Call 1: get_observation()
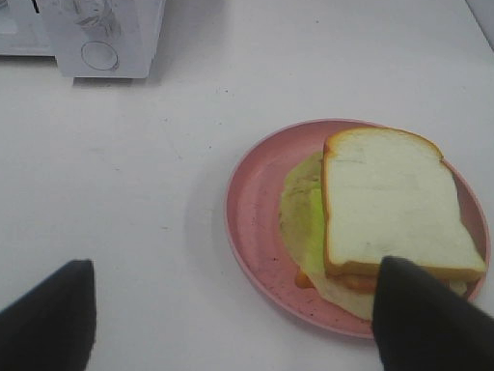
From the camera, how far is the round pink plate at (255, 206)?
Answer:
The round pink plate at (255, 206) sits 42.6 centimetres from the camera.
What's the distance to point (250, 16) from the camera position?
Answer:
The depth of point (250, 16) is 62.0 centimetres.
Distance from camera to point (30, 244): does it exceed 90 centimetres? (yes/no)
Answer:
No.
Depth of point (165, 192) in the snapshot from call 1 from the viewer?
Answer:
The range from the camera to point (165, 192) in the snapshot from call 1 is 44.0 centimetres.
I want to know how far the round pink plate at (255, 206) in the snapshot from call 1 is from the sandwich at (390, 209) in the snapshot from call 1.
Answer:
The straight-line distance between the round pink plate at (255, 206) in the snapshot from call 1 and the sandwich at (390, 209) in the snapshot from call 1 is 11.5 centimetres.
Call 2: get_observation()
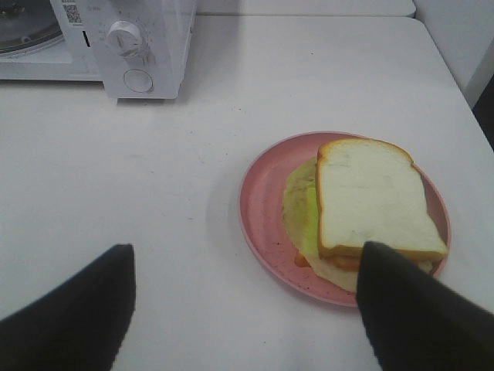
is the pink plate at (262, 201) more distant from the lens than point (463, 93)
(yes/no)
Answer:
No.
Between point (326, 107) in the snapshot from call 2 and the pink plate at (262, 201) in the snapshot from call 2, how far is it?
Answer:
The direct distance between the pink plate at (262, 201) in the snapshot from call 2 and point (326, 107) in the snapshot from call 2 works out to 19.0 centimetres.
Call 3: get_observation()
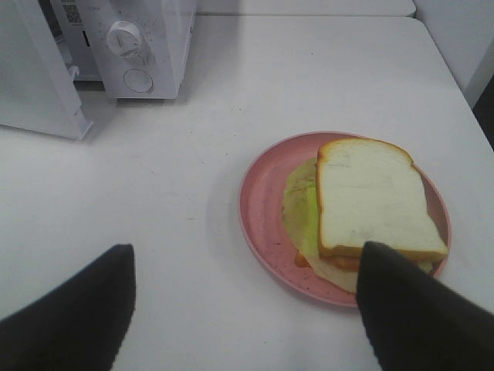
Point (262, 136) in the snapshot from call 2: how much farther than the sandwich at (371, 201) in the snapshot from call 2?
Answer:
The offset in depth of point (262, 136) in the snapshot from call 2 relative to the sandwich at (371, 201) in the snapshot from call 2 is 12.7 centimetres.
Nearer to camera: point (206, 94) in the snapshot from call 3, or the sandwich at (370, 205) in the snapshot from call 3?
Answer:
Between the sandwich at (370, 205) in the snapshot from call 3 and point (206, 94) in the snapshot from call 3, the nearer to the camera turns out to be the sandwich at (370, 205) in the snapshot from call 3.
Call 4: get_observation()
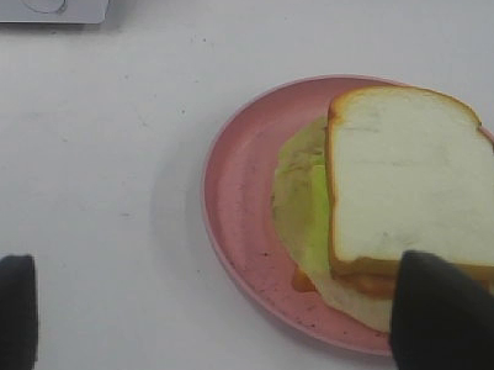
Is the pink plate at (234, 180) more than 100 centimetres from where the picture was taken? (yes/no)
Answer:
No.
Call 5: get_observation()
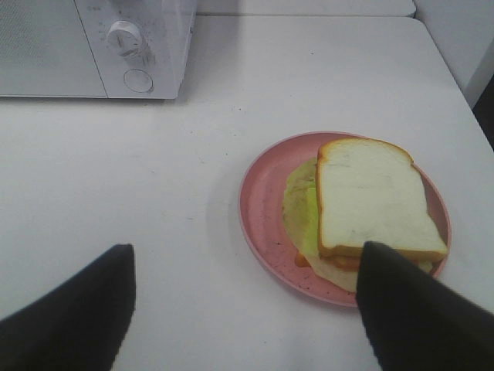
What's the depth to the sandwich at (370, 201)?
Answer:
The depth at the sandwich at (370, 201) is 37.0 centimetres.
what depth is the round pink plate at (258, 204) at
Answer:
The round pink plate at (258, 204) is at a depth of 42.2 centimetres.
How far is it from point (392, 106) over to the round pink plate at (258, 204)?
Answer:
The straight-line distance between point (392, 106) and the round pink plate at (258, 204) is 25.8 centimetres.
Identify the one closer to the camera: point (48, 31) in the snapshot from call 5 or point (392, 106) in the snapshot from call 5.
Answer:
From the camera's viewpoint, the closer of point (48, 31) in the snapshot from call 5 and point (392, 106) in the snapshot from call 5 is point (48, 31) in the snapshot from call 5.
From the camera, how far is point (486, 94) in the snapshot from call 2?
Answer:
Point (486, 94) in the snapshot from call 2 lies at roughly 56.5 centimetres from the camera.
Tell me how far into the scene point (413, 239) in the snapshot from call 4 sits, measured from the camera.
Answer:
The range from the camera to point (413, 239) in the snapshot from call 4 is 35.5 centimetres.
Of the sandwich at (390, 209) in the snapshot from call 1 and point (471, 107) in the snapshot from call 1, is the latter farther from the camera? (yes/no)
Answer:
Yes.
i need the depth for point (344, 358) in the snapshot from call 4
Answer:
The distance between the lens and point (344, 358) in the snapshot from call 4 is 36.7 centimetres.
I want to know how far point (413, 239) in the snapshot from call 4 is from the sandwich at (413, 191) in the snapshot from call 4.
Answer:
Point (413, 239) in the snapshot from call 4 and the sandwich at (413, 191) in the snapshot from call 4 sit about 3.3 centimetres from each other.
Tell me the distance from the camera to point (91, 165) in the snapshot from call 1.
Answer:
The camera's distance to point (91, 165) in the snapshot from call 1 comes out to 45.7 centimetres.
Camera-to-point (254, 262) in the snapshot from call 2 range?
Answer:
Looking through the camera, point (254, 262) in the snapshot from call 2 is about 38.4 centimetres away.
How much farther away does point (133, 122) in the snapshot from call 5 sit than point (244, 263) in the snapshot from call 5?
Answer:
The depth of point (133, 122) in the snapshot from call 5 exceeds that of point (244, 263) in the snapshot from call 5 by 12.9 centimetres.
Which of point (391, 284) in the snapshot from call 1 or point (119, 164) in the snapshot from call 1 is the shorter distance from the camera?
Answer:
Between point (391, 284) in the snapshot from call 1 and point (119, 164) in the snapshot from call 1, the one closer to the camera is point (391, 284) in the snapshot from call 1.
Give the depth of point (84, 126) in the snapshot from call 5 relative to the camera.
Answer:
The camera is separated from point (84, 126) in the snapshot from call 5 by 50.7 centimetres.
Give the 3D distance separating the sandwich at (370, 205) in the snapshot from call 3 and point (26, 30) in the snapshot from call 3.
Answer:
As the crow flies, the sandwich at (370, 205) in the snapshot from call 3 to point (26, 30) in the snapshot from call 3 is 36.7 centimetres.
